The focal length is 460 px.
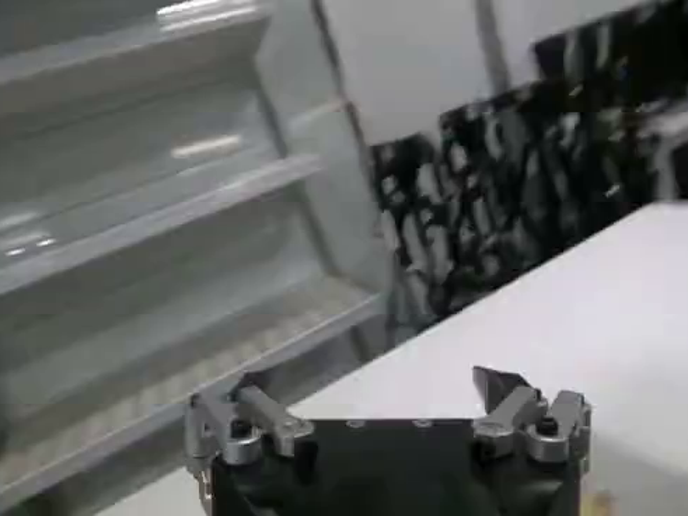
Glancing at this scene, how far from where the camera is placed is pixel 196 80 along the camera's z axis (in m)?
1.282

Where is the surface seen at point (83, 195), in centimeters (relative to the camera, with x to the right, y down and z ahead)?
(-66.9, -16.0, 119.4)

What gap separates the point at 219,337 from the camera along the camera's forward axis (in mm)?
1239

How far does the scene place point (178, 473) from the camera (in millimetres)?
594

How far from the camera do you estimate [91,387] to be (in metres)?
1.187

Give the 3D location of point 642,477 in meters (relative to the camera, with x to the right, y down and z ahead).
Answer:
(0.242, 0.177, 0.365)

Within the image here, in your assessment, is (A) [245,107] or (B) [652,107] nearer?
(A) [245,107]

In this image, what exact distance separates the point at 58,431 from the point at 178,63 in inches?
35.25

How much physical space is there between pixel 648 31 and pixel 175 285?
5.727 ft

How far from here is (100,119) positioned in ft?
3.940

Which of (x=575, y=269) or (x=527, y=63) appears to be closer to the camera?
(x=575, y=269)

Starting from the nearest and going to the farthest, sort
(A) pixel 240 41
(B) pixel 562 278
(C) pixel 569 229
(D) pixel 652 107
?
(B) pixel 562 278, (A) pixel 240 41, (C) pixel 569 229, (D) pixel 652 107

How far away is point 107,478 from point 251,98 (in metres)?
1.105

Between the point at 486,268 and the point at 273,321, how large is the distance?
2.211 feet

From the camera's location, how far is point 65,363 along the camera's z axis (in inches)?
46.84

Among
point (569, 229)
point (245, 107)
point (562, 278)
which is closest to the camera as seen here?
point (562, 278)

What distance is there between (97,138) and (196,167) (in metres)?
0.253

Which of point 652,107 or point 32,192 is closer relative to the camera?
point 32,192

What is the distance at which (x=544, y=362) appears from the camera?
0.551 meters

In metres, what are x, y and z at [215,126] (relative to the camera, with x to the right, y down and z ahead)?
(-0.363, -0.370, 1.314)

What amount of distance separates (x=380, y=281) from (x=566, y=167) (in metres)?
0.709

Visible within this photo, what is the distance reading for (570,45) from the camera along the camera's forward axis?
1.812 metres

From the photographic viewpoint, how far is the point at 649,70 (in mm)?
1633
